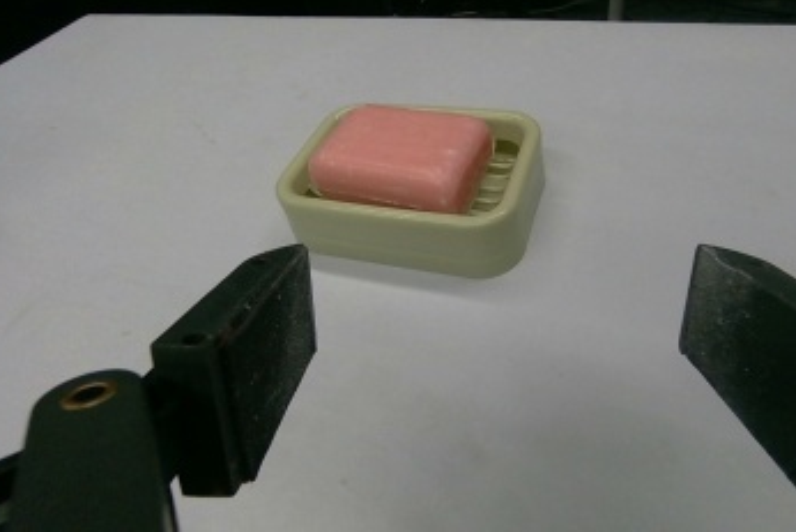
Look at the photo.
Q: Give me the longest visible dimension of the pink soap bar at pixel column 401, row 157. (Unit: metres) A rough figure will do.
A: close to 0.08 m
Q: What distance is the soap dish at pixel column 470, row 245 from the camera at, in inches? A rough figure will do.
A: Maybe 8 in.
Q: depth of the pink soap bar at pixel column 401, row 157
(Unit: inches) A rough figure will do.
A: The pink soap bar at pixel column 401, row 157 sits about 9 in away.
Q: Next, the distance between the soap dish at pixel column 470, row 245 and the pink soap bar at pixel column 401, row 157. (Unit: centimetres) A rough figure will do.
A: Around 5 cm, point to point.
